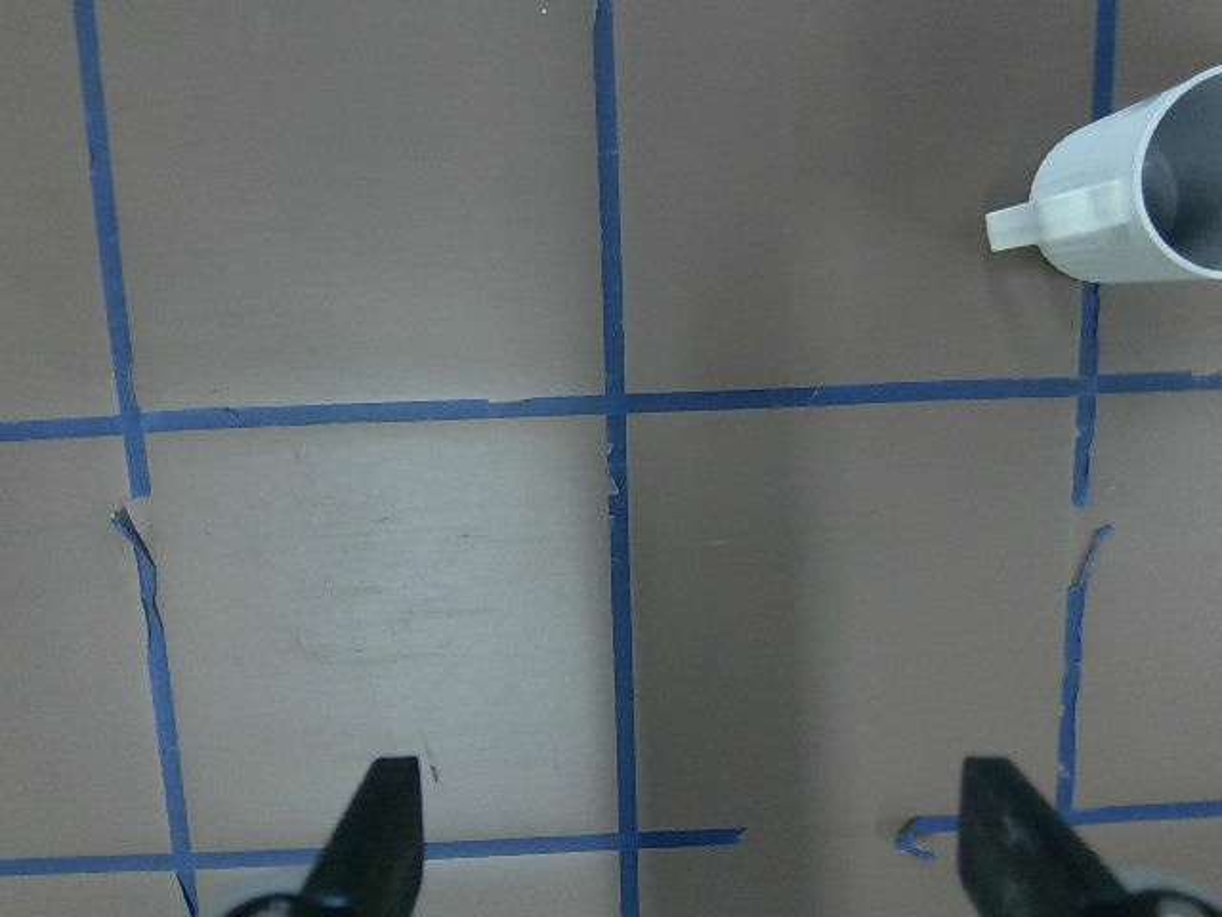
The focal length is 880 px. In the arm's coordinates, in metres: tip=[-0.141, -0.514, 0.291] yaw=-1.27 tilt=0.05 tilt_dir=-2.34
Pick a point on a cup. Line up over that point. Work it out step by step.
Cup: at (1121, 209)
Where the gripper would land: (627, 489)
Gap right in the image ≈ 0.193 m
Gap up in the image ≈ 0.125 m
Image right, in the arm's axes = (cos(yaw), sin(yaw)) = (cos(-1.27), sin(-1.27)) = (0.296, -0.955)
Image up, in the arm's axes = (-sin(yaw), cos(yaw)) = (0.955, 0.296)
Move = gap right × image right + gap up × image up = 0.193 × (0.296, -0.955) + 0.125 × (0.955, 0.296) = (0.177, -0.147) m
Goal = tip + move = (-0.141, -0.514) + (0.177, -0.147) = (0.036, -0.661) m
Length of the move = √(0.177² + (-0.147)²) = 0.230 m
Already lined up (within 0.02 m)? 0.230 ≥ 0.02, so no
